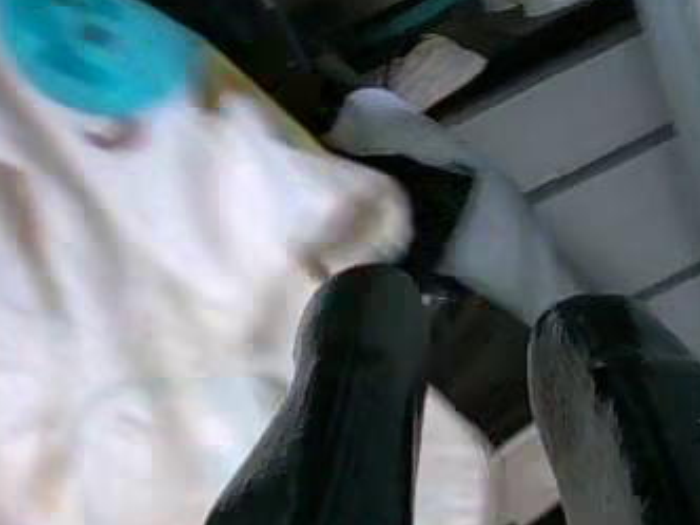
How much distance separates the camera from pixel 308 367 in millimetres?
79

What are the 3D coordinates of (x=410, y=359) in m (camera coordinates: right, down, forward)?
(0.006, 0.009, 0.083)

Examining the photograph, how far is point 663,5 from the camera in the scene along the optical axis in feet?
0.985

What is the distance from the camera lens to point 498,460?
0.390 m

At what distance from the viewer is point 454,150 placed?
452 millimetres

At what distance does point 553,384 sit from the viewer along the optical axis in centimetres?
9.4

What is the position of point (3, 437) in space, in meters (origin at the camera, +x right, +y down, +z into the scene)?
(-0.130, 0.066, 0.329)

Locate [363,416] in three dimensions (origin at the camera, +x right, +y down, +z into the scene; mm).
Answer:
(1, 13, 70)

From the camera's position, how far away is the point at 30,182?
12.50 inches

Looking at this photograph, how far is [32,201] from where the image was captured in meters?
0.318

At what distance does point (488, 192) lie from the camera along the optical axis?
0.387 m

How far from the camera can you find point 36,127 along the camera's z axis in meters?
0.313
